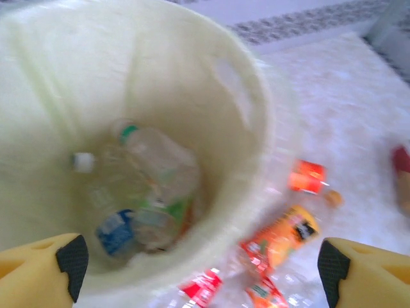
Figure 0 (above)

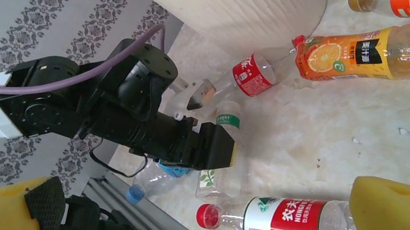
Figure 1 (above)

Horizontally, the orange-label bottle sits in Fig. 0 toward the right.
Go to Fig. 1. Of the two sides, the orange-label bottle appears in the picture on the right.
